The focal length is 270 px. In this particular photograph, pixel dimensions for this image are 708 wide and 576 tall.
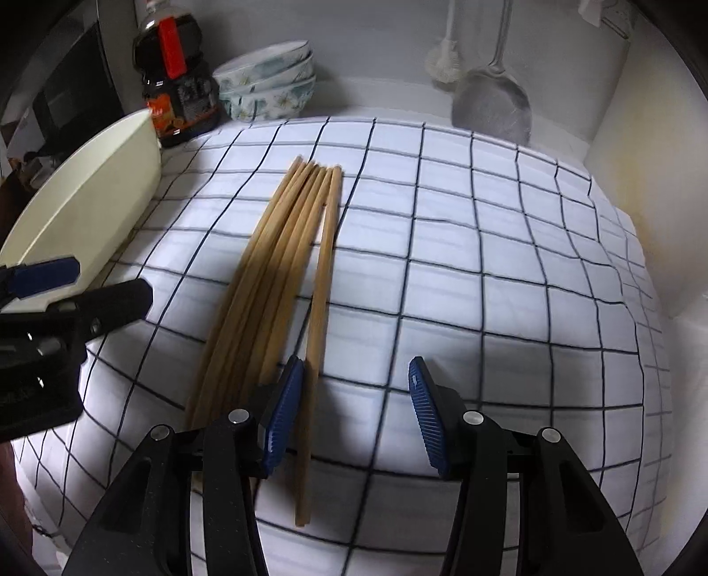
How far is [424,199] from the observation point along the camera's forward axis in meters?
0.188

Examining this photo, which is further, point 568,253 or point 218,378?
point 568,253

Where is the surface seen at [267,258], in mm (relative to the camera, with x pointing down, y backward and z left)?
(-26, -154, 52)

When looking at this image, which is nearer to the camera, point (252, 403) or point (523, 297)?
point (252, 403)

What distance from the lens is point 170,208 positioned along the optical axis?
0.639ft

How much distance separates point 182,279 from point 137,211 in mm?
103

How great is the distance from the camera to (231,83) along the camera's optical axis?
0.625ft

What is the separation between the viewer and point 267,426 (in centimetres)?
7.3

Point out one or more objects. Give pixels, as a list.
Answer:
- white basin (89, 200)

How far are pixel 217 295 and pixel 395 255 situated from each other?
0.359 ft

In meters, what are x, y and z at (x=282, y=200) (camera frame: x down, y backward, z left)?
(-0.073, -0.181, 0.052)

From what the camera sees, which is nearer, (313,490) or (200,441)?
(200,441)

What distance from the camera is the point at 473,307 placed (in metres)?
0.143

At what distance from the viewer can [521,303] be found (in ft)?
0.467

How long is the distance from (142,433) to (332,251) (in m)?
0.158

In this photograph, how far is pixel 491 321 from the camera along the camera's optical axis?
13.8cm

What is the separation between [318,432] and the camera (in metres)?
0.111

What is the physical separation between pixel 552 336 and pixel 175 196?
0.320m
